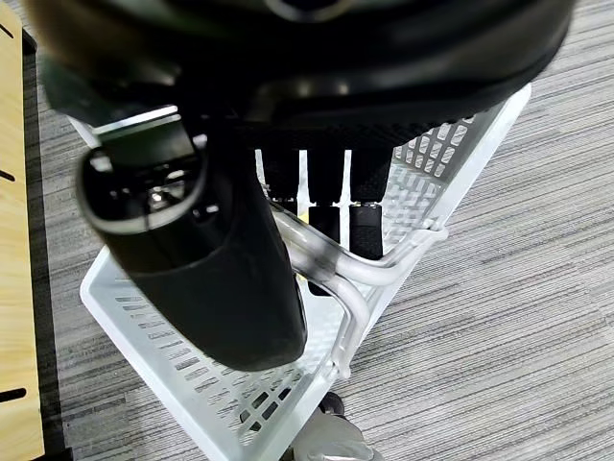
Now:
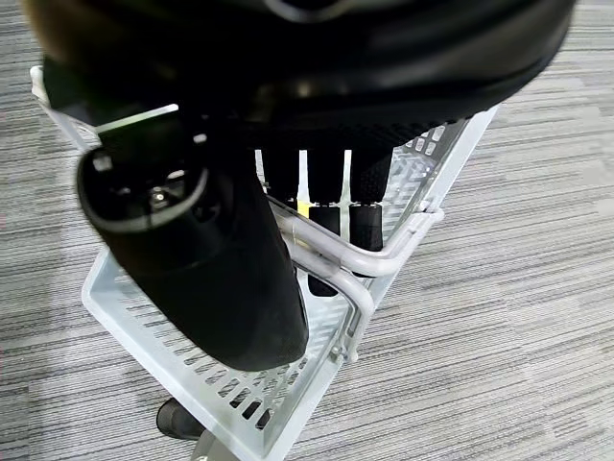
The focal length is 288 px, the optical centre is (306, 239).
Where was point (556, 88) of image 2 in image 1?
[600, 23]
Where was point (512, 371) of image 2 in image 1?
[591, 336]
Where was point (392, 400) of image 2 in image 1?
[464, 378]
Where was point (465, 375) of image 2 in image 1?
[540, 346]
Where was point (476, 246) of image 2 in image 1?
[535, 209]
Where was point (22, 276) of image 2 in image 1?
hidden
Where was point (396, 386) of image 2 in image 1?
[467, 365]
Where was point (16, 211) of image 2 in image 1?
[86, 242]
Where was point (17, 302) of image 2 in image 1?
hidden
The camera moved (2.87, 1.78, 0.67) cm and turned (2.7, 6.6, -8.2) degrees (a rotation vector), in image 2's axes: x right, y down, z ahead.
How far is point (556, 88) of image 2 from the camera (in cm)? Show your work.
In image 1: (600, 23)
Lens distortion: too large to triangulate
Estimated depth: about 90.0 cm
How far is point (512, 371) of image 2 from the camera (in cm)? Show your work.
In image 1: (591, 336)
Lens distortion: small
With the camera's turn undone = (591, 336) rotated by (-2.7, -6.6, 8.2) degrees = (521, 376)
Disparity in x = 521 - 512 = 9 px, too small to triangulate
Estimated depth: about 61.4 cm
